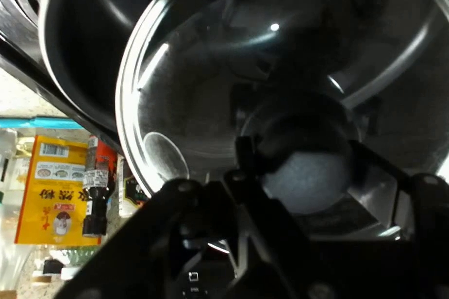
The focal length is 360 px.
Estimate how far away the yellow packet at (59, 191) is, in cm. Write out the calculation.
True size ≈ 16.7 cm
Endpoints: (57, 244), (61, 139)
Size in pixels = √((61 − 57)² + (244 − 139)²) = 105 px
Depth = focal length × true size ÷ size in pixels = 360 × 16.7 ÷ 105 = 57.3 cm
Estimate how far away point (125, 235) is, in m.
0.094
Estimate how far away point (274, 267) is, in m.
0.079
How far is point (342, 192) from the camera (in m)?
0.152
